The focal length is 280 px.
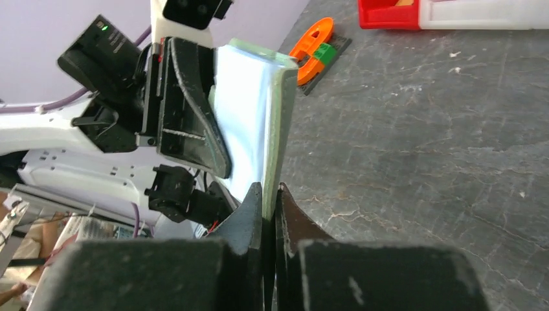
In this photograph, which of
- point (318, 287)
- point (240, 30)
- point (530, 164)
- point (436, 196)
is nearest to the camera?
point (318, 287)

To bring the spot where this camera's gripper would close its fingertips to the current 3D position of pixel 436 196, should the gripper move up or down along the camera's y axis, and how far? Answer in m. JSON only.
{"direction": "down", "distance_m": 0.023}

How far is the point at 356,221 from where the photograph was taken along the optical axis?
0.327 m

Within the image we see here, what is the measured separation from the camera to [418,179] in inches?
11.53

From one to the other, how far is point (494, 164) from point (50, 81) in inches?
32.37

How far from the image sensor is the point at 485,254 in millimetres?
222

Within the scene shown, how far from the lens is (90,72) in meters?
0.262

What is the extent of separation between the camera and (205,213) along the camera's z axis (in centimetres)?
54.4

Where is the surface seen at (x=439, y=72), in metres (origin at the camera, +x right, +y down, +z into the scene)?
(0.199, -0.100, 0.331)

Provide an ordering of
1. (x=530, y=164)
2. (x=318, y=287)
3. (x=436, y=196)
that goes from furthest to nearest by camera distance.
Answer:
(x=436, y=196) → (x=530, y=164) → (x=318, y=287)

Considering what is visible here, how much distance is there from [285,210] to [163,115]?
6.18 inches

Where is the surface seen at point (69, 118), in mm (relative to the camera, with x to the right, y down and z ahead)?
(-247, -46, 336)

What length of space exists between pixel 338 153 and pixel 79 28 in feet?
2.094

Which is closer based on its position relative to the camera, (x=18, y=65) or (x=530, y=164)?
(x=530, y=164)

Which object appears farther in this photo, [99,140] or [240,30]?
[240,30]

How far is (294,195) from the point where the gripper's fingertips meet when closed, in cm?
28.8

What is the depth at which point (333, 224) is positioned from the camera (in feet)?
1.150

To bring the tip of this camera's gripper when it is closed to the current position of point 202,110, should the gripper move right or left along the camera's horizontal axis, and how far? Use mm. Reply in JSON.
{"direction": "left", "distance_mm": 50}

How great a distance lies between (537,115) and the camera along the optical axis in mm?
239

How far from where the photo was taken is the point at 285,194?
124 millimetres

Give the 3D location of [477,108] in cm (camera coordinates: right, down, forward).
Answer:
(20.6, -4.8, 27.9)

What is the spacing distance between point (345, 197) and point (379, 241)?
7.4 cm

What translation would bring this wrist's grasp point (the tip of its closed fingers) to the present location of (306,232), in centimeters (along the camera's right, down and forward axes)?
(1.1, 0.6, -6.7)

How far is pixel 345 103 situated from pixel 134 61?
0.976 feet

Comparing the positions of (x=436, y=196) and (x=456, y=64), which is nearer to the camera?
(x=436, y=196)

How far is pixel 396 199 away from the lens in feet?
0.989

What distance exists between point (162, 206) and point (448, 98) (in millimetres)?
444
